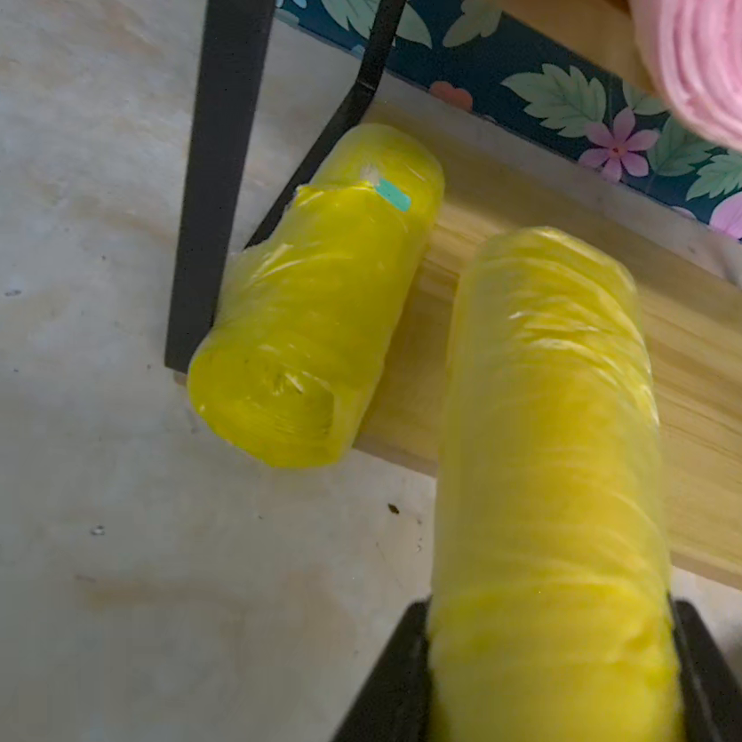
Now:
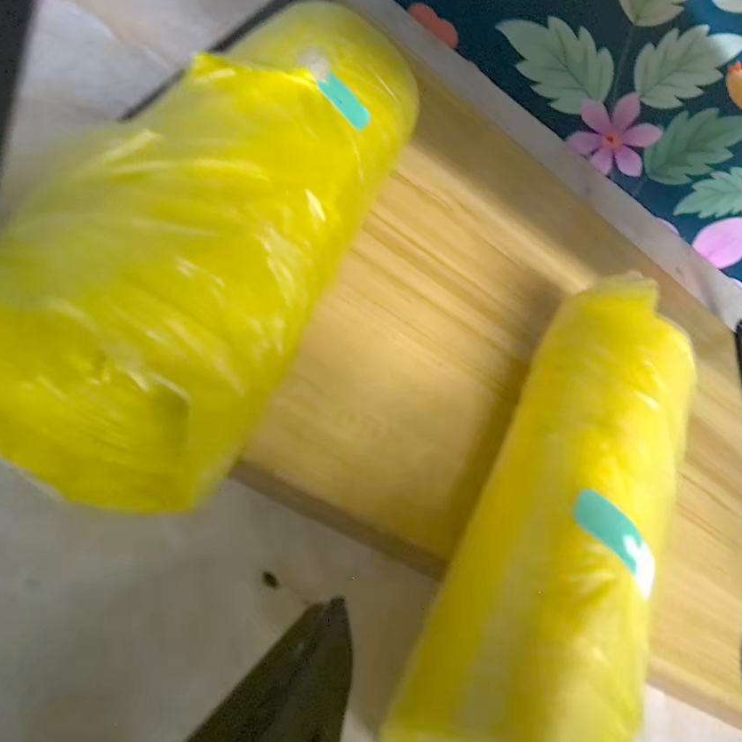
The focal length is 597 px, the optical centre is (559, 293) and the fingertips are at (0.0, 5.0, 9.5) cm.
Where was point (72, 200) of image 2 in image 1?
[255, 292]
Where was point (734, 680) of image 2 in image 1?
out of view
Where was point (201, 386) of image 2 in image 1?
[336, 381]
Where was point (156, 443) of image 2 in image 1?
[310, 427]
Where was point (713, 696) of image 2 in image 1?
[735, 572]
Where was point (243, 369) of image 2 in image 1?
[356, 370]
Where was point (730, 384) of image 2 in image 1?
out of view
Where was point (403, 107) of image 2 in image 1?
[433, 185]
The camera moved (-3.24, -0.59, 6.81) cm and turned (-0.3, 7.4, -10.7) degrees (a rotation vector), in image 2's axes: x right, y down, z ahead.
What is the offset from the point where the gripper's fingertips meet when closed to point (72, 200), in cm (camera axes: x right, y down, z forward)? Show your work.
Match in image 1: (255, 292)
Lens distortion: small
Without the rotation = (255, 292) rotated by (0.3, -7.4, 10.7) degrees = (157, 220)
Parallax in x = 157 - 72 = 85 px
Pixels from centre = 157 - 559 = -402 px
Depth = (focal length * move right - pixels from centre * move ahead) / parallax = (597 * (-3.24) - (-402) * 6.81) / 85 = (-1934.28 - (-2737.62)) / 85 = 803.34 / 85 = 9.5 cm
Right of the camera = (x - centre x) * depth / focal length = (72 - 559) * 9.5 / 597 = -7.7 cm
Down from the camera = (y - centre y) * depth / focal length = (200 - 293) * 9.5 / 597 = -1.5 cm
From the fingertips = (right, down, depth) - fingertips = (-7.7, -1.5, 9.5) - (0.0, 5.0, 9.5) = (-7.7, -6.5, 0.0) cm
Between the fingers? no
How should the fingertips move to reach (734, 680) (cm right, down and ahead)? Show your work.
Match in image 1: out of view, so can't triangulate
Depth by eye ≈ 21.3 cm
Right of the camera ≈ 6.3 cm
Down from the camera ≈ 13.0 cm
From the fingertips = (right, down, depth) - fingertips = (6.3, 13.0, 21.3) - (0.0, 5.0, 9.5) = (6.3, 8.0, 11.8) cm
Between the fingers? no
